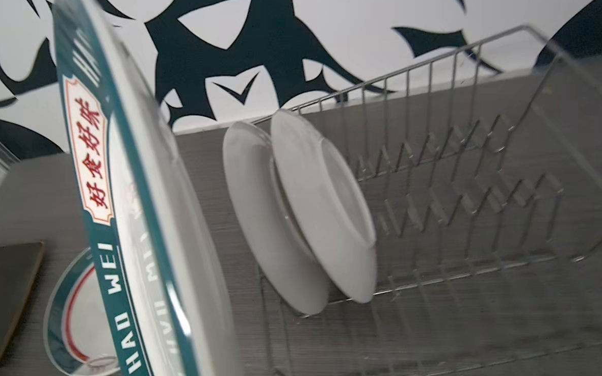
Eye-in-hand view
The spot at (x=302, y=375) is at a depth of 34.5 centimeters.
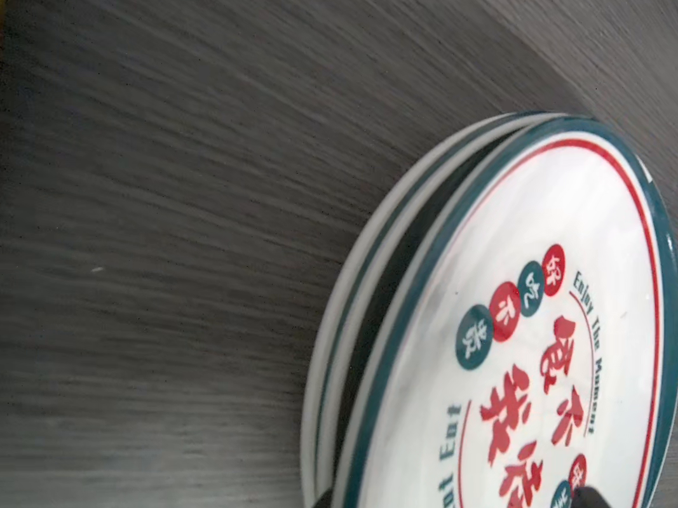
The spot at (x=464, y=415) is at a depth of 12.5 centimeters.
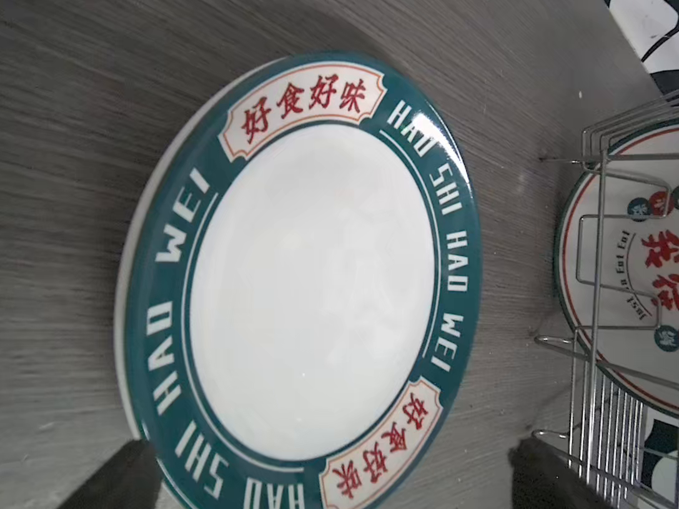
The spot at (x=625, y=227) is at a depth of 35.1 centimeters.
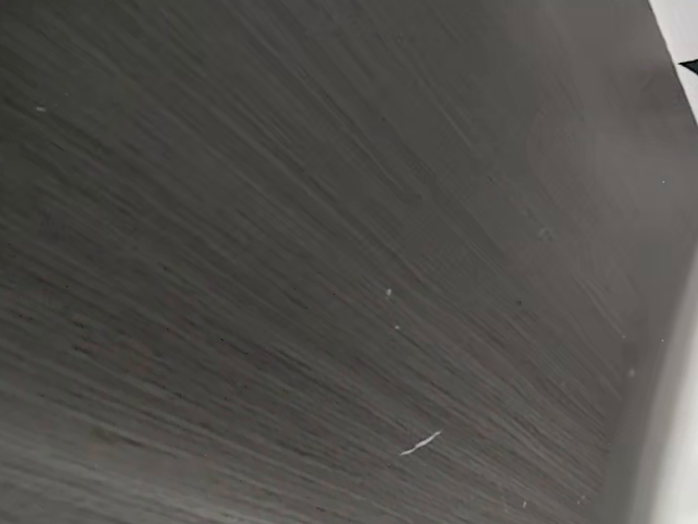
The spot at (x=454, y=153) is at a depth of 29.4 centimeters.
